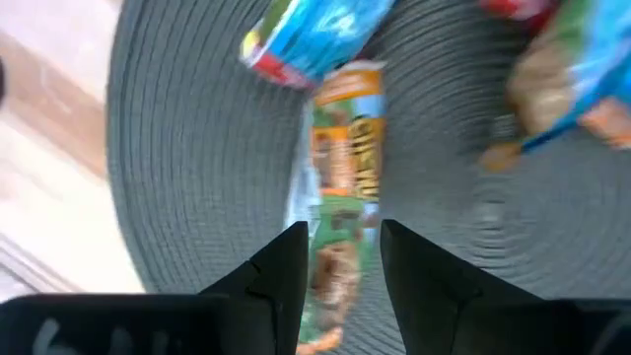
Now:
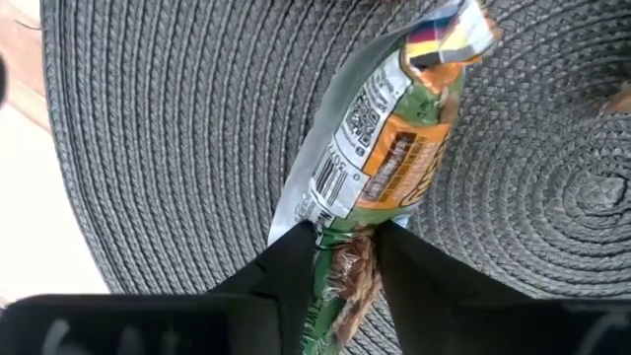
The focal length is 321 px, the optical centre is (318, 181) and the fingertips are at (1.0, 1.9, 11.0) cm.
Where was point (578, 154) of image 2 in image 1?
[471, 187]
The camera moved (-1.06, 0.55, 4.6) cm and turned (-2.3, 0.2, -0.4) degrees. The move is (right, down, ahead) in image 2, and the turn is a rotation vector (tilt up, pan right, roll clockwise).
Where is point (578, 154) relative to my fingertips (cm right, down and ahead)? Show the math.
Match in image 1: (471, 187)
Lens distortion: small
Corrected for the turn = (471, 187) rotated by (2.3, -0.2, 0.4) degrees = (470, 175)
Disparity in x = 470 - 578 = -108 px
Pixels from centre = 470 - 318 = 152 px
Depth = (focal length * move right - pixels from centre * move ahead) / disparity = (321 * (-1.06) - 152 * 4.6) / (-108) = (-340.26 - 699.2) / (-108) = -1039.46 / (-108) = 9.6 cm
Right of the camera = (x - centre x) * depth / focal length = (578 - 318) * 9.6 / 321 = 7.8 cm
Down from the camera = (y - centre y) * depth / focal length = (154 - 181) * 9.6 / 321 = -0.8 cm
From the fingertips = (right, down, depth) - fingertips = (7.8, -0.8, 9.6) - (1.0, 1.9, 11.0) = (6.8, -2.7, -1.4) cm
Would the fingertips close on that exact spot? no
